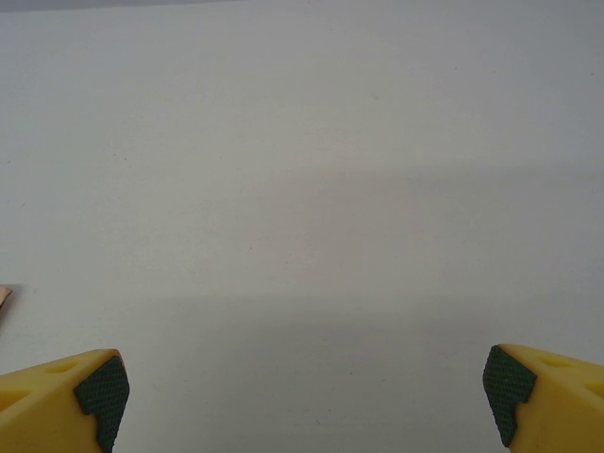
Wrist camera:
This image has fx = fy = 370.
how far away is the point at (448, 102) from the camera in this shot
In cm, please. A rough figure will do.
Maybe 24 cm.
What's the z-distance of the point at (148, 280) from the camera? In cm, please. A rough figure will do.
I'd estimate 17 cm.
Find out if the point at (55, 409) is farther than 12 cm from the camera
nope
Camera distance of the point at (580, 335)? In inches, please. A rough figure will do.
Close to 6 in.
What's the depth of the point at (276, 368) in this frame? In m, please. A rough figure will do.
Its depth is about 0.14 m.
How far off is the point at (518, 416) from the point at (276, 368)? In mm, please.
Best guess: 85 mm.
